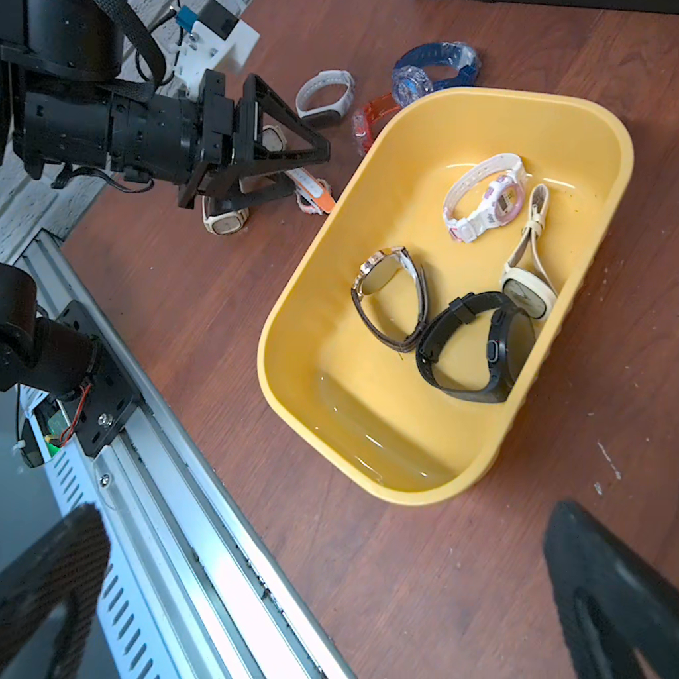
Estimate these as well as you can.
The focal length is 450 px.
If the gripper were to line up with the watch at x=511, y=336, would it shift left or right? right
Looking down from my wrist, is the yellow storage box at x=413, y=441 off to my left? no
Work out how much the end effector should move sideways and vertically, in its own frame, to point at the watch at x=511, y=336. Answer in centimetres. right 9.8 / down 5.1
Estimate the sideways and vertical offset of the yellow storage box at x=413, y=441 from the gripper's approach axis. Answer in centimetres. right 5.1 / down 12.8
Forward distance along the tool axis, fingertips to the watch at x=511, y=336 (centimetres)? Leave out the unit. 14.8
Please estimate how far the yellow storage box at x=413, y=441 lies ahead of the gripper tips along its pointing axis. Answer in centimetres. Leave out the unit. 15.0
